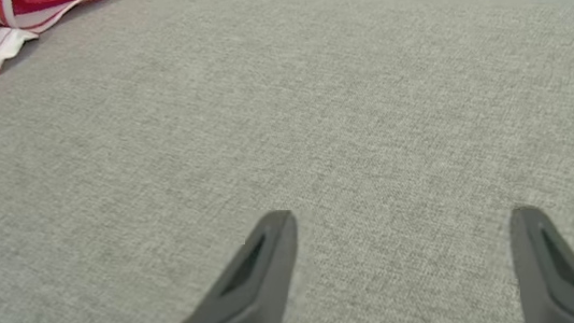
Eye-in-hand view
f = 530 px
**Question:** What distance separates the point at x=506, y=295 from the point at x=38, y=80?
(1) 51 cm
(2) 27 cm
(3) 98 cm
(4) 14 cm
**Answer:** 2

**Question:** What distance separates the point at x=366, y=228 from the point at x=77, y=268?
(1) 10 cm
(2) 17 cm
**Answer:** 1

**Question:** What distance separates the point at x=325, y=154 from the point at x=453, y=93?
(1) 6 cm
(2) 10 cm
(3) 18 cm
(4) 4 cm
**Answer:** 1

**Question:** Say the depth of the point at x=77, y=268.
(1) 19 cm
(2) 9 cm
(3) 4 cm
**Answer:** 1

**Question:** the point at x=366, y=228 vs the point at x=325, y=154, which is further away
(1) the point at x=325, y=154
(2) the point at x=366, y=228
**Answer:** 1

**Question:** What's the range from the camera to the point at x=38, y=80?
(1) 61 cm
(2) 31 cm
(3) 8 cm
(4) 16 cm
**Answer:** 2

